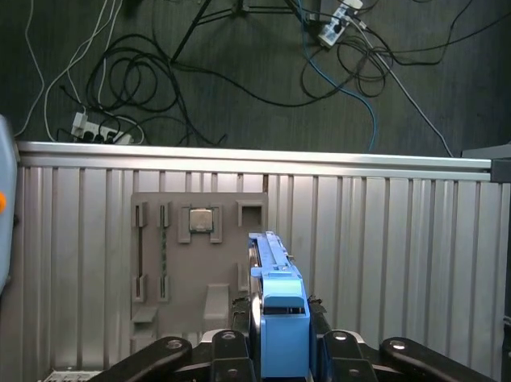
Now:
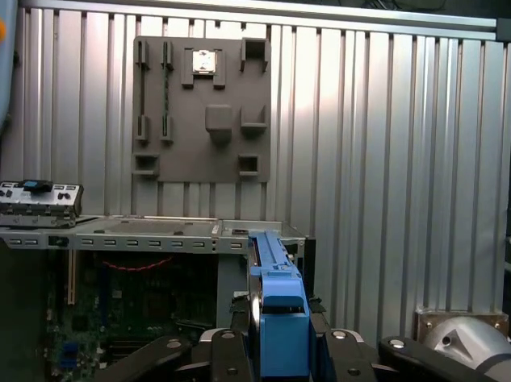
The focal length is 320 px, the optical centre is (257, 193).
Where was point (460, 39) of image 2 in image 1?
[455, 180]
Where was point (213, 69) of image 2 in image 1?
[210, 227]
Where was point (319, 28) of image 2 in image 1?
[316, 176]
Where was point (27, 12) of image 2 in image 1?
[27, 168]
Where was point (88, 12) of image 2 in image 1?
[86, 168]
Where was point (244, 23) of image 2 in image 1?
[241, 174]
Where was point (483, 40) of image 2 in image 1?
[478, 181]
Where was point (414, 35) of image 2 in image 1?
[410, 178]
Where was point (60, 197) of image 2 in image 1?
out of view
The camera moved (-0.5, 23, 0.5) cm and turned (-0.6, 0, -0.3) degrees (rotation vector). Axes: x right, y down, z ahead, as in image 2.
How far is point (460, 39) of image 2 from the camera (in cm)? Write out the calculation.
Same point in image 1: (455, 180)
Lens distortion: small
Without the rotation = (455, 180) rotated by (0.6, 0, 0.3) degrees = (455, 178)
Disparity in y = 178 - 39 = 139 px
Pixels from centre = 178 - 193 = -15 px
Depth = (focal length * move down - pixels from centre * move ahead) / disparity = (320 * 23 - (-15) * 0.5) / 139 = (7360 - (-7.5)) / 139 = 7367.5 / 139 = 53.0 cm
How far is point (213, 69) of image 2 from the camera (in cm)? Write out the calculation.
Same point in image 1: (210, 227)
Lens distortion: small
Without the rotation = (210, 227) rotated by (0.6, 0, 0.3) degrees = (210, 223)
Disparity in y = 223 - 69 = 154 px
Pixels from centre = 223 - 193 = 30 px
Depth = (focal length * move down - pixels from centre * move ahead) / disparity = (320 * 23 - 30 * 0.5) / 154 = (7360 - 15) / 154 = 7345 / 154 = 47.7 cm
